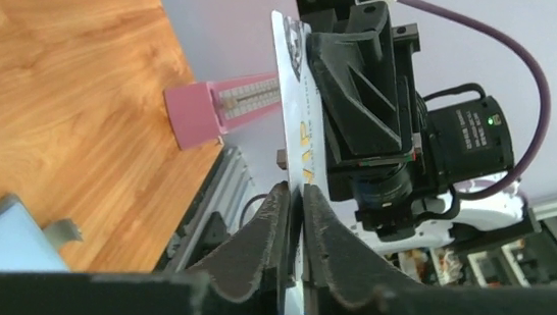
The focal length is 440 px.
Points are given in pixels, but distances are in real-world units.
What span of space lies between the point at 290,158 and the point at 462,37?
2.295 ft

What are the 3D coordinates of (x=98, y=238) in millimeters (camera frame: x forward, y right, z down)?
(439, -174, 78)

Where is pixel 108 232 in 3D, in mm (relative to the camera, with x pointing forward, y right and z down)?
(456, -171, 76)

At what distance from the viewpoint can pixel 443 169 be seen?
30.4 cm

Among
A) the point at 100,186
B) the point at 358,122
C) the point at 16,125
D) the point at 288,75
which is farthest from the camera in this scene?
the point at 100,186

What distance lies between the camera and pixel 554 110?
30.27 inches

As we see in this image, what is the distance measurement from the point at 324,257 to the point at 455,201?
0.344 metres

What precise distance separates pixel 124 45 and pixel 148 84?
2.35 inches

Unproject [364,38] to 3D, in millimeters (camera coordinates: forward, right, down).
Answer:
(215, 43, -59)

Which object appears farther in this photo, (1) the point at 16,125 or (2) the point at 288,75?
(1) the point at 16,125

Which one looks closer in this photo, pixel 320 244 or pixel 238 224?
pixel 320 244

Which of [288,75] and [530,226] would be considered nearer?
[288,75]

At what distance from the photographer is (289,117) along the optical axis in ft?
0.445

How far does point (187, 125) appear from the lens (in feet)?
2.101

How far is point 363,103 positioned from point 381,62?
38 millimetres

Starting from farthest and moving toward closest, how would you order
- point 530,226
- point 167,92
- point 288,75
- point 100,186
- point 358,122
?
point 167,92 > point 530,226 > point 100,186 > point 358,122 > point 288,75

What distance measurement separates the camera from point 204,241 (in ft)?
2.069

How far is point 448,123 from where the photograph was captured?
30.3 centimetres

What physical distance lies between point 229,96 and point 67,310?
2.026 feet

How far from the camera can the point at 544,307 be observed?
0.105 feet

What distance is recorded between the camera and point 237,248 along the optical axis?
0.090 m

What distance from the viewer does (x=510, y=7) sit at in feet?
2.296

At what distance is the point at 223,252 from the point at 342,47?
0.131m
